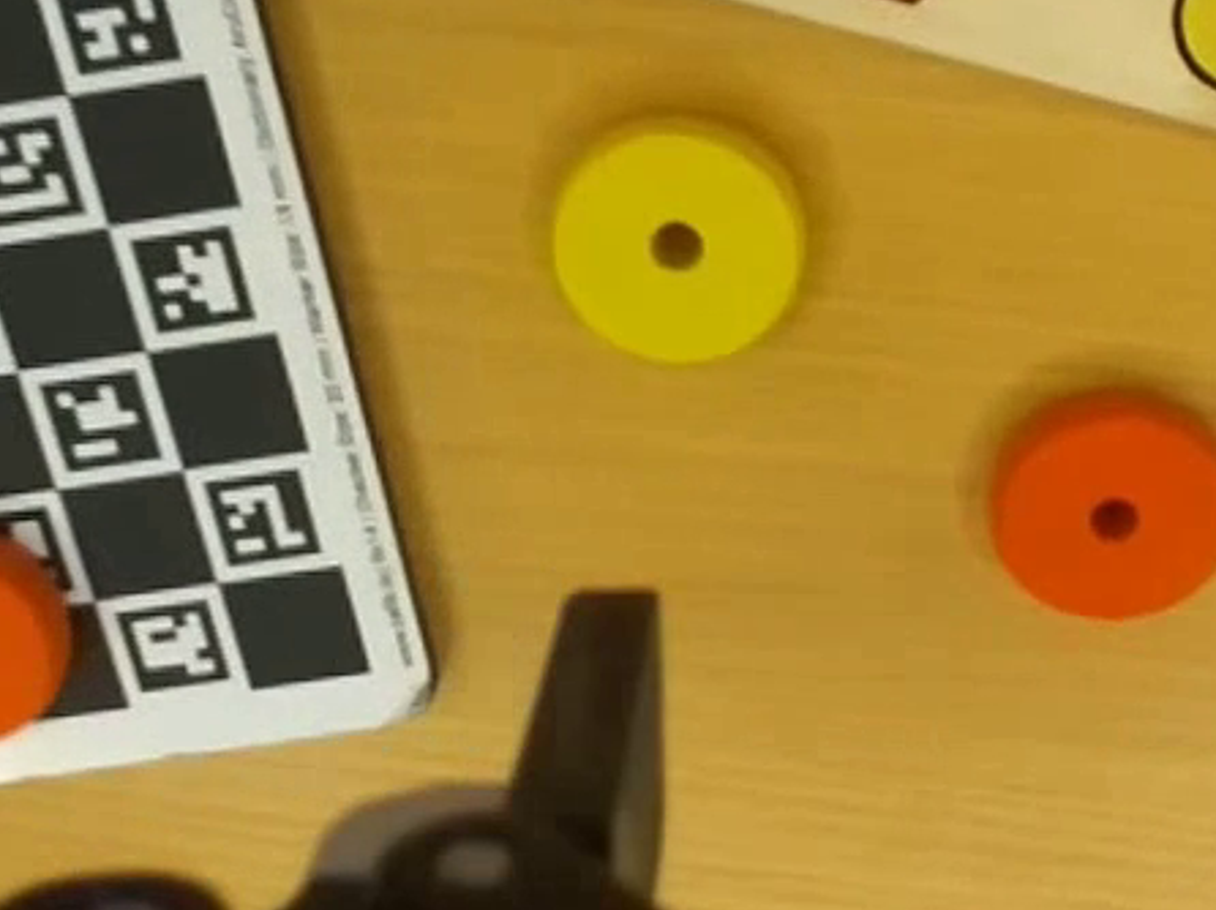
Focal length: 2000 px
How wide should I open the fingers to get around the yellow disc at (677, 222)?
(A) 0.036 metres
(B) 0.018 metres
(C) 0.009 metres
A
Distance, the orange disc at (1113, 508) to the yellow disc at (677, 222)?
(A) 0.081 metres
(B) 0.284 metres
(C) 0.187 metres
(D) 0.123 metres
A
